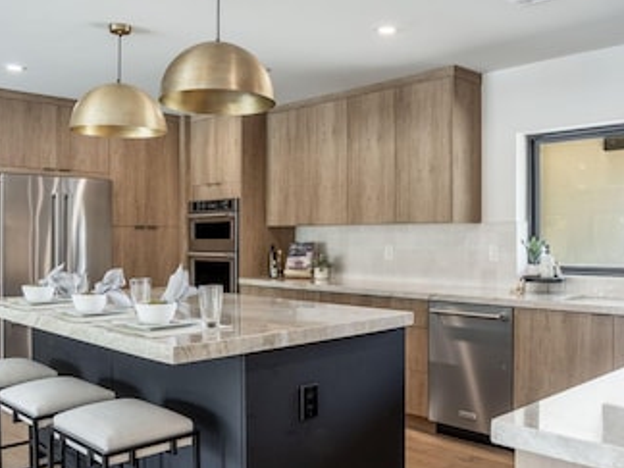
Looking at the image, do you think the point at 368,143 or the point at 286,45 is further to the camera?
the point at 368,143

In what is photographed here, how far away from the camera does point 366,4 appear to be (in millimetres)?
3297

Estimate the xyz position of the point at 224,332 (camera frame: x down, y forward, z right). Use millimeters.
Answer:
(348, 2353, -304)

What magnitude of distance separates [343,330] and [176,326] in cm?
63

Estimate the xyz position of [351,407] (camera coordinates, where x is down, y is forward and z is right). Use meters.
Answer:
(0.71, 2.69, 0.16)

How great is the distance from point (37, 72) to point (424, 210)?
283 centimetres

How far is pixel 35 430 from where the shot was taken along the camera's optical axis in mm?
2728

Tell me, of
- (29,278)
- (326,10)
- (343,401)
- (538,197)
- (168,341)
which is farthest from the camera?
(29,278)

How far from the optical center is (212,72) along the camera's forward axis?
8.38 feet

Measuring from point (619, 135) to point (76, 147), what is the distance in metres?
4.18

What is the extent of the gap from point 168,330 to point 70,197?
3.52 m

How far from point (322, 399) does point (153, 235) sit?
3.91m

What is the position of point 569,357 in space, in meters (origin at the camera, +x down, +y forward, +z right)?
(0.67, 3.51, 1.40)

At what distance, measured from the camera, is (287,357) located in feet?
8.05

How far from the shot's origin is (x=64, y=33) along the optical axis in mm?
3869

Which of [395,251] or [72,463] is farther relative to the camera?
[395,251]

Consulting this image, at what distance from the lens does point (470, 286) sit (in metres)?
4.59

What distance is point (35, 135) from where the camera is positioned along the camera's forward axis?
544cm

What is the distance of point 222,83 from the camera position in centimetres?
254

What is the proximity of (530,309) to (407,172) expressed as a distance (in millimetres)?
1398

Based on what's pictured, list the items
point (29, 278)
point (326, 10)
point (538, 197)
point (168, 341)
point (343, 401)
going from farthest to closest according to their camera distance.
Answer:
point (29, 278), point (538, 197), point (326, 10), point (343, 401), point (168, 341)

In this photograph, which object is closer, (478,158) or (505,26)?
(505,26)

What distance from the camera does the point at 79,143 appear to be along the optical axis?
569 centimetres
